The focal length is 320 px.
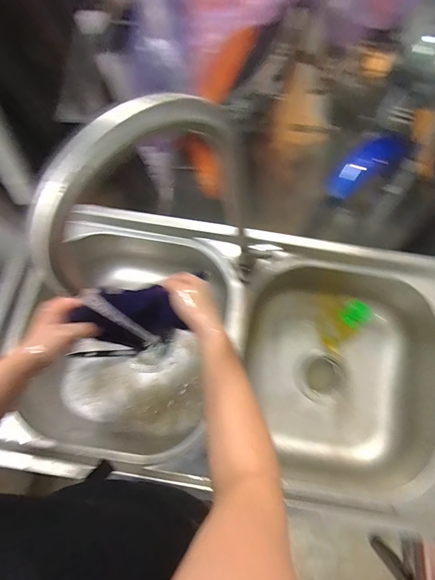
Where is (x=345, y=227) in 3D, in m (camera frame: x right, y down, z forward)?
(0.475, -0.226, 1.137)

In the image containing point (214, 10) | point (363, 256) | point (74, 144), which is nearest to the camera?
point (74, 144)

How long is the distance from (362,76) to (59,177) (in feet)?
4.398

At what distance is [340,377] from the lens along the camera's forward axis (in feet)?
2.064

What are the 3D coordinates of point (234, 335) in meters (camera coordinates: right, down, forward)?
(0.032, 0.079, 0.534)

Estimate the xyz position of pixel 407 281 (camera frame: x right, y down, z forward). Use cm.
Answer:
(33.1, -1.4, 51.8)

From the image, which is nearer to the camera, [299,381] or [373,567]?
[299,381]

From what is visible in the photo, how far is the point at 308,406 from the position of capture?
621 millimetres

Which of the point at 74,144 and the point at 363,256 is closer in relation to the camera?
the point at 74,144

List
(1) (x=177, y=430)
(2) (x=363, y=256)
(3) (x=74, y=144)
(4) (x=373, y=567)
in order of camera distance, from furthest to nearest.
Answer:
(4) (x=373, y=567), (1) (x=177, y=430), (2) (x=363, y=256), (3) (x=74, y=144)

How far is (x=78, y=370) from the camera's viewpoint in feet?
2.229

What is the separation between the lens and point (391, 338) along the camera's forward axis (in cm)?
60.4

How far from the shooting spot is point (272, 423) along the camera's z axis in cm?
62.0

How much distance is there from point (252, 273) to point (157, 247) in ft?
0.638

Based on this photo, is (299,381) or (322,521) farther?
(322,521)

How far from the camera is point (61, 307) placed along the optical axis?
436mm

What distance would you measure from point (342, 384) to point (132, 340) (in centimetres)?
42.1

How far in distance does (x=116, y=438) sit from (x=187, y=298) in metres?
0.356

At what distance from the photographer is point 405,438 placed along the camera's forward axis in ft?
1.743

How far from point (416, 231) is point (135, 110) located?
2.143 ft

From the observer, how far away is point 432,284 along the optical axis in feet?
1.667

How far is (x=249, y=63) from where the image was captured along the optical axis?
89.8 cm

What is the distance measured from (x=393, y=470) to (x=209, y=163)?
100.3 cm
